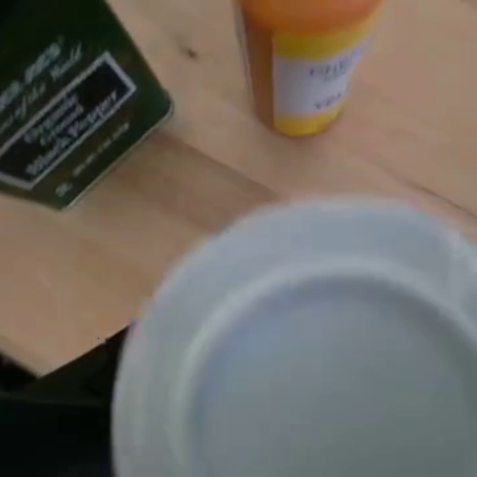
Scanning this photo from bottom to top, which of the yellow bottle at <308, 60> or the white-capped bottle at <342, 346> do you reach last?
the yellow bottle
Bucketing x into two bins where bin 0 is the right half, which does the part of the dark pepper tin at <3, 92> fall in, column 0 or column 1?
column 1
Suppose a robot must pull the white-capped bottle at <342, 346>, not push it, so it lines up with the image centre. Which side of the white-capped bottle at <342, 346> should the gripper hold, right or left?
left
Which way should the gripper drift, right or left, to bump into the dark pepper tin at <3, 92>?
left
